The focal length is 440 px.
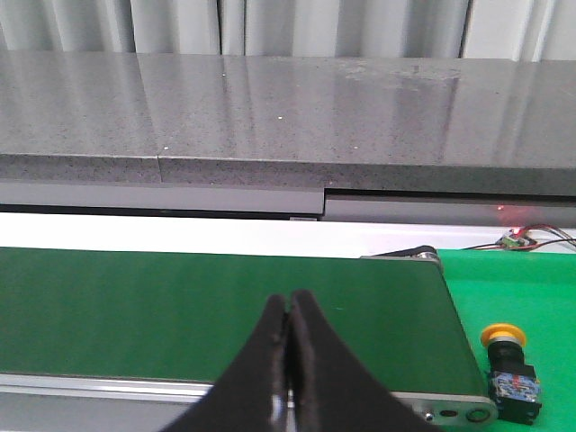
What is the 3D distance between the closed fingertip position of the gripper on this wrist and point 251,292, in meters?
0.283

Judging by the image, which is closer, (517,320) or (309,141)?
(517,320)

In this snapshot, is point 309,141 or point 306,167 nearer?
point 306,167

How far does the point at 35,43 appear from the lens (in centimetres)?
119.4

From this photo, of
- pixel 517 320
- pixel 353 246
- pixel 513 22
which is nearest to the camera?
pixel 517 320

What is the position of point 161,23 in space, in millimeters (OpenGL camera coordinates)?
(-318, 468, -1150)

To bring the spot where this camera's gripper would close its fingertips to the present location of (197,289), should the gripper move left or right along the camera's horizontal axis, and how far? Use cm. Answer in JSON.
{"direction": "left", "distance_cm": 8.1}

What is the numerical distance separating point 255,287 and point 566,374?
0.292 meters

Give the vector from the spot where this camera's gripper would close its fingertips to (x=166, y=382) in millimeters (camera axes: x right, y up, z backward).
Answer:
(-87, -94, -201)

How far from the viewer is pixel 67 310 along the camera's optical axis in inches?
14.77

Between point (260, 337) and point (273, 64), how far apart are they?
0.998 meters

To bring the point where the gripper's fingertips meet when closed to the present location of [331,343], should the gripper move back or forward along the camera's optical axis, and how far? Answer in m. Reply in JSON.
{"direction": "back", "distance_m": 0.030}

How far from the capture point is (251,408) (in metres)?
0.066

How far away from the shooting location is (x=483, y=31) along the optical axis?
107.3 cm

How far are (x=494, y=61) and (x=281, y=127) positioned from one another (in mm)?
669

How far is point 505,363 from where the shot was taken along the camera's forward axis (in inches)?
14.88

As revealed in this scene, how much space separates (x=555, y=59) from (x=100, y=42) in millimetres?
1150

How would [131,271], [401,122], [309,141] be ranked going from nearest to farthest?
[131,271] → [309,141] → [401,122]

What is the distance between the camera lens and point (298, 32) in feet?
3.767

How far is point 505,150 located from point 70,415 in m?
0.583

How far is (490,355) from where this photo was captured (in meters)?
0.395

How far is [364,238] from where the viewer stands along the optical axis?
0.587m

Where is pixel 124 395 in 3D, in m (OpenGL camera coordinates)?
(-0.116, -0.138, -0.325)

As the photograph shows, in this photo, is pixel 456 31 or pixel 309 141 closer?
pixel 309 141

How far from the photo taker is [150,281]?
40.7 cm

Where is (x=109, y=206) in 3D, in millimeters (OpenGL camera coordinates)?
(-249, -1, -632)

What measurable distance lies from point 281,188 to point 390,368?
0.320m
